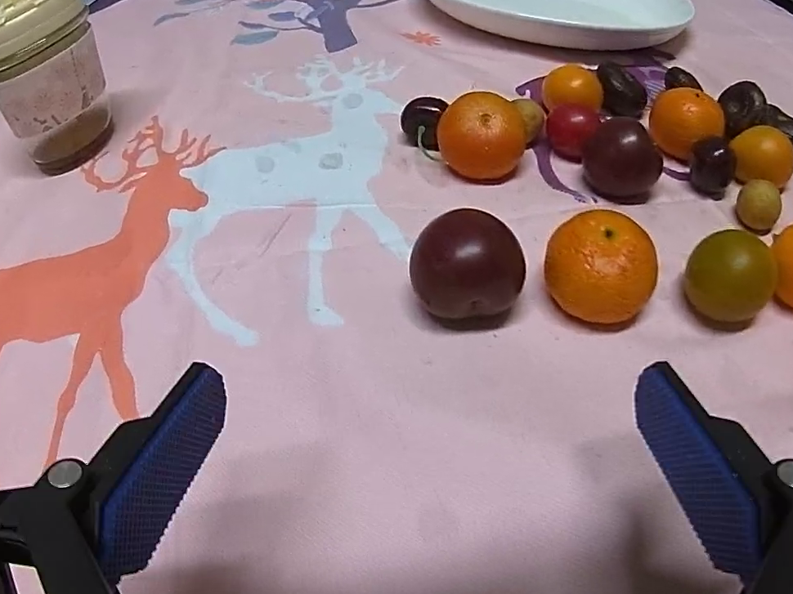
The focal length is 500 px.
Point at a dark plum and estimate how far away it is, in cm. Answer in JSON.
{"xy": [466, 265], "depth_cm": 16.8}
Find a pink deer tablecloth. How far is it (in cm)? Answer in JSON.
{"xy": [353, 466], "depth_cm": 14.3}
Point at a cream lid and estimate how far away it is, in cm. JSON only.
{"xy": [30, 15], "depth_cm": 19.9}
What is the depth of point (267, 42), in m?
0.376
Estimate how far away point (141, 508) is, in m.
0.066
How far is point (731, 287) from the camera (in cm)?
16.4
